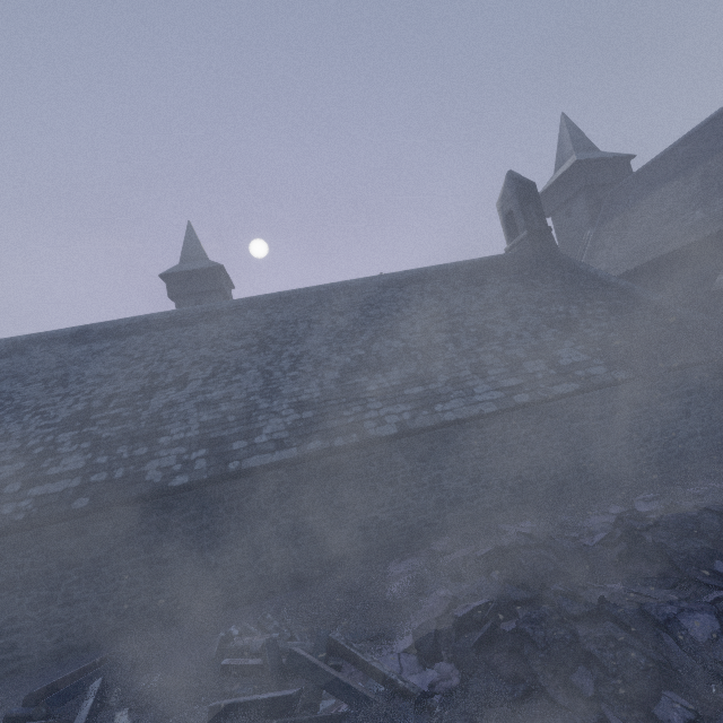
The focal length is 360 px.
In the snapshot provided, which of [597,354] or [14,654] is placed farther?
[597,354]

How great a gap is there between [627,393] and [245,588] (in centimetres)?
1091

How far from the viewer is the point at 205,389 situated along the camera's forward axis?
417 inches

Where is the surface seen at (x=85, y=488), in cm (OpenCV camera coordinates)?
(-615, 283, 805)

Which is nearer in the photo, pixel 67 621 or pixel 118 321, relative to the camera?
pixel 67 621

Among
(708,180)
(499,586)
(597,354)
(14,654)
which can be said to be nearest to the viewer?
(499,586)

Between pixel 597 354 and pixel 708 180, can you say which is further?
pixel 708 180

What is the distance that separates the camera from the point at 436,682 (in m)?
4.53

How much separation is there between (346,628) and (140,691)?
311 centimetres

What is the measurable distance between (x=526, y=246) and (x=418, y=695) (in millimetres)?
17057

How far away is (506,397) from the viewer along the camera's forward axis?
31.2 ft

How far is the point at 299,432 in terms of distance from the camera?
9.00 metres

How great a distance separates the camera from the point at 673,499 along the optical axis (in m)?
7.82

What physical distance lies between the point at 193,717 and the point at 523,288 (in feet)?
49.0

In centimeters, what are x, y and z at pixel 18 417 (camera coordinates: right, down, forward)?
(-975, 159, 1028)

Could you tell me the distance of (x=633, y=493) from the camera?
871 centimetres

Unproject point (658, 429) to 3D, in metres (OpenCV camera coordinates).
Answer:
(8.16, 1.88, 9.95)

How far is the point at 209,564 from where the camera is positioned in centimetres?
797

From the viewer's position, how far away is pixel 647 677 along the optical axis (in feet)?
11.6

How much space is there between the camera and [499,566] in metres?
6.16

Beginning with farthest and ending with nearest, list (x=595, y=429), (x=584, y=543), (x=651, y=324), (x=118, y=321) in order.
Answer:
(x=118, y=321) → (x=651, y=324) → (x=595, y=429) → (x=584, y=543)

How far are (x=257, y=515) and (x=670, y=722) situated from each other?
7207mm

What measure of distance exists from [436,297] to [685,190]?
13.4 metres
